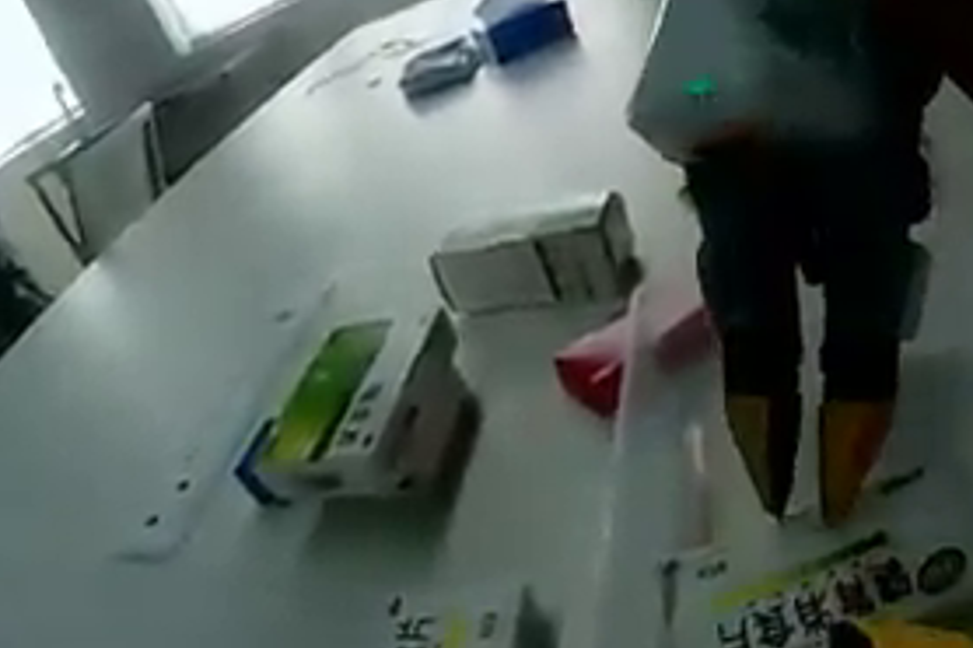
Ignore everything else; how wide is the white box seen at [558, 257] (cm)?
I'd put it at 5.9 cm.
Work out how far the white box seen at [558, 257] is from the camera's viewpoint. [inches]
Roughly 18.2 in.
